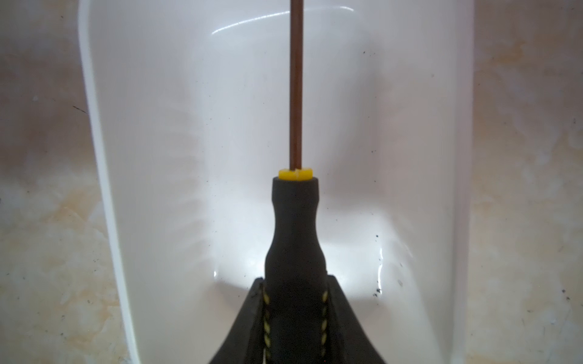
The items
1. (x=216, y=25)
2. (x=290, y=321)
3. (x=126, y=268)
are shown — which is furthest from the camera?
(x=216, y=25)

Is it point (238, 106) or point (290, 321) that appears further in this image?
point (238, 106)

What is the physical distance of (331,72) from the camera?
0.13 meters

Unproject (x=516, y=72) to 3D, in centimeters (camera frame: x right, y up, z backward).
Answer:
(12.7, 5.6, -11.6)

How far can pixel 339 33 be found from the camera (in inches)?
4.95

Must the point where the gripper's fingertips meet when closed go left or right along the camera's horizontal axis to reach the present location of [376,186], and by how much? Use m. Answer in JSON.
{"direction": "right", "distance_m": 0.056}

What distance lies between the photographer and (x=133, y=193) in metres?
0.11

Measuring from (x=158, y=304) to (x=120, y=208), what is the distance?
2.38 inches

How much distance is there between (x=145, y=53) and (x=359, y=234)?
0.17 meters

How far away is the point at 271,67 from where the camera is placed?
13.7 centimetres

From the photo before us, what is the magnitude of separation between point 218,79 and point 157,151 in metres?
0.06

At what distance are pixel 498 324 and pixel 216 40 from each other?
0.851 ft

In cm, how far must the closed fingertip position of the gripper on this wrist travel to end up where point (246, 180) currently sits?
8.2

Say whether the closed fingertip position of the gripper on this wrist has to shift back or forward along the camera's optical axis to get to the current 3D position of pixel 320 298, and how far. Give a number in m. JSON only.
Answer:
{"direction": "back", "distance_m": 0.024}

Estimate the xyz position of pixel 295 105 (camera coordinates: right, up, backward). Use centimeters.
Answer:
(0.1, 2.6, -7.9)

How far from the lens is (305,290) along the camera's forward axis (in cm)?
6.9

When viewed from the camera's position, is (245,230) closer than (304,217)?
No

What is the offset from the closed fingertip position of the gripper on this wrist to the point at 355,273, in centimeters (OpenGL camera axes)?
(4.6, -1.4, -5.2)

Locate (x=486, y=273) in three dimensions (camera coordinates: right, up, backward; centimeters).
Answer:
(12.5, -5.8, -13.2)

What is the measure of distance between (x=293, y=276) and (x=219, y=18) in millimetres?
152

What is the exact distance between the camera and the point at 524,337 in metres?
0.13

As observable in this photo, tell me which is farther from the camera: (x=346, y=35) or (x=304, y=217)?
(x=346, y=35)

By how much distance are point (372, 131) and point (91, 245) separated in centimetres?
25.9

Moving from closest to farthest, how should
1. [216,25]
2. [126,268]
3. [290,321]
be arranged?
[290,321]
[126,268]
[216,25]

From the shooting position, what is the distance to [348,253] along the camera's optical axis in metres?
0.15

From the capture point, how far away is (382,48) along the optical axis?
0.404ft

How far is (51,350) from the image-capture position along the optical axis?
0.707 ft
